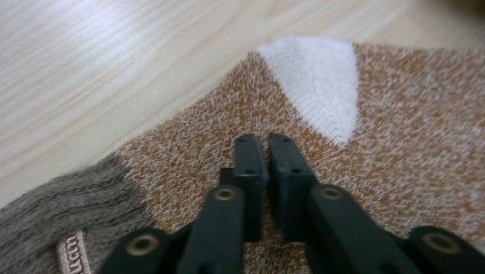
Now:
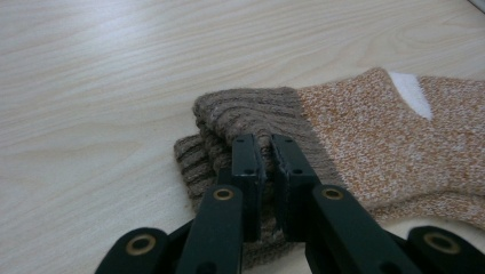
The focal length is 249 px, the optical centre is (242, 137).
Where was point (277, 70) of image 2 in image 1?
[147, 64]
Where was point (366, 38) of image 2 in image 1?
out of view
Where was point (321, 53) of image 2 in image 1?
[215, 15]
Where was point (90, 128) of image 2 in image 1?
out of view
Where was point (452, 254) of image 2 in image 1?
on the gripper
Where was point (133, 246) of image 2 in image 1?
on the gripper
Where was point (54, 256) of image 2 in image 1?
out of view
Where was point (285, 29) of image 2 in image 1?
out of view
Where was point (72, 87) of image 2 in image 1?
out of view
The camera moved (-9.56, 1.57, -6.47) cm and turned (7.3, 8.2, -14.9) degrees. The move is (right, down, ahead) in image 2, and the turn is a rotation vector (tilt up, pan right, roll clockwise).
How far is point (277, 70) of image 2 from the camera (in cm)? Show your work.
Same point in image 1: (147, 64)
Lens distortion: small
Corrected for the turn = (147, 64) rotated by (-7.3, -8.2, 14.9) degrees = (127, 67)
Shift in x = 127 - 277 = -150 px
Pixels from centre = 127 - 242 = -115 px
Depth = (focal length × move right - pixels from centre × move ahead) / shift = (249 × (-9.56) - (-115) × (-6.47)) / (-150) = (-2380.44 - 744.05) / (-150) = -3124.49 / (-150) = 20.8 cm
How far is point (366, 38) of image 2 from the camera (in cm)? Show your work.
Same point in image 1: out of view, so can't triangulate
Depth by eye ≈ 25.0 cm
